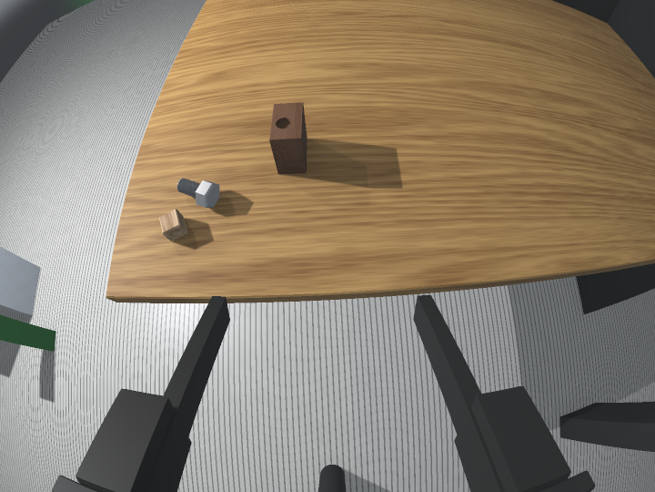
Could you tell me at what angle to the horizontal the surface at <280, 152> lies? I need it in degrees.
roughly 90°
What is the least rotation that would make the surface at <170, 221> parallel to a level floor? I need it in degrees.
roughly 0°
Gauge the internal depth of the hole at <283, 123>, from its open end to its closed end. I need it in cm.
roughly 0.7 centimetres
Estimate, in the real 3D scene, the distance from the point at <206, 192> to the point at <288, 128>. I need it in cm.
roughly 12.6 centimetres
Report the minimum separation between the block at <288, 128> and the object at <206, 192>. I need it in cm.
roughly 7.7 centimetres
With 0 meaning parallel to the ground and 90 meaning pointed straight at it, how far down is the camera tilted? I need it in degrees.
roughly 68°
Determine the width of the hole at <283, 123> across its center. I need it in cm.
roughly 1.8 centimetres
